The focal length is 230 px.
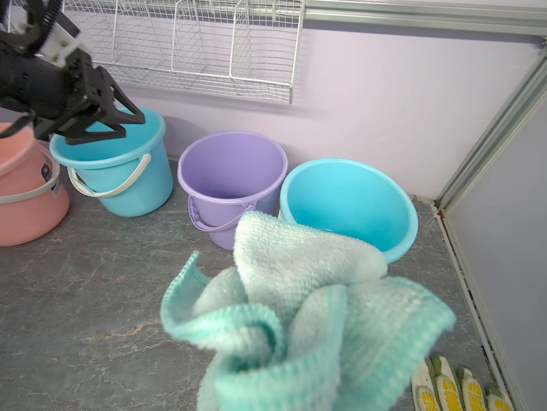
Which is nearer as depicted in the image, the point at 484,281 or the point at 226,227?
the point at 226,227

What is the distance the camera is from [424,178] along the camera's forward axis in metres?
0.676

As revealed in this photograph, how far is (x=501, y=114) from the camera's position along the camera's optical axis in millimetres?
516

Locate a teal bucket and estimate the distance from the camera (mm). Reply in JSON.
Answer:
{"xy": [122, 178], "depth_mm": 461}

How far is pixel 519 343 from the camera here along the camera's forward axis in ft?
1.365

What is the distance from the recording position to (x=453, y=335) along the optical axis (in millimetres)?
436

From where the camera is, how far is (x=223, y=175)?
0.545 meters

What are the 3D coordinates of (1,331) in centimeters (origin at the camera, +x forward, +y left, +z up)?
(40.0, 48.3, -20.9)

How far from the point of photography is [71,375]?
1.197 ft

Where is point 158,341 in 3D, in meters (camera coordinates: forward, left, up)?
(0.401, 0.202, -0.221)

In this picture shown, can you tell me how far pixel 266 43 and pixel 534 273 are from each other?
674 mm

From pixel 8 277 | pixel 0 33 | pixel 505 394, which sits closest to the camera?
pixel 0 33

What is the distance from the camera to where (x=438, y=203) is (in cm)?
69.5

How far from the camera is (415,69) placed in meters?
0.500

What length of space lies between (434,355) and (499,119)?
0.490 meters

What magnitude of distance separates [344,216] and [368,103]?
0.273m

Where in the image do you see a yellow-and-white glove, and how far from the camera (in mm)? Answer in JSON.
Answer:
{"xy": [450, 388], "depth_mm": 376}

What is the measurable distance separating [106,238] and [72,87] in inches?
15.00

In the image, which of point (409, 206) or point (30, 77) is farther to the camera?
point (409, 206)
